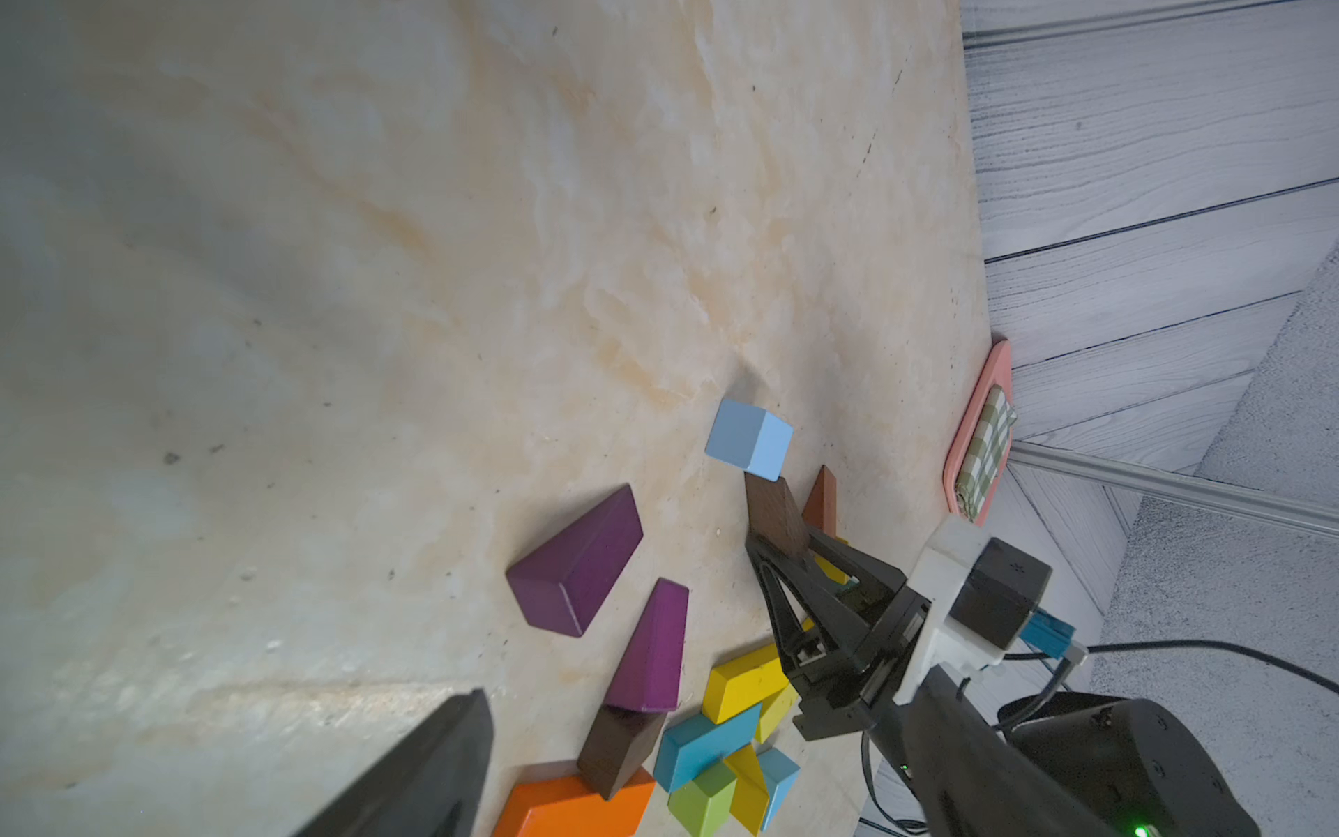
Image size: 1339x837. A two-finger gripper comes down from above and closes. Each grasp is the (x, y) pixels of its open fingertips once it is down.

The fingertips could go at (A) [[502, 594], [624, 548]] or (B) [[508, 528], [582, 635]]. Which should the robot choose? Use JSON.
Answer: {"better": "B", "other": "slips"}

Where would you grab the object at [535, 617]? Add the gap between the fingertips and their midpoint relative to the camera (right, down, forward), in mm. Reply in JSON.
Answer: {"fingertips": [[543, 490], [589, 640]], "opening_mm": 76, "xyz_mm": [-49, 50, 194]}

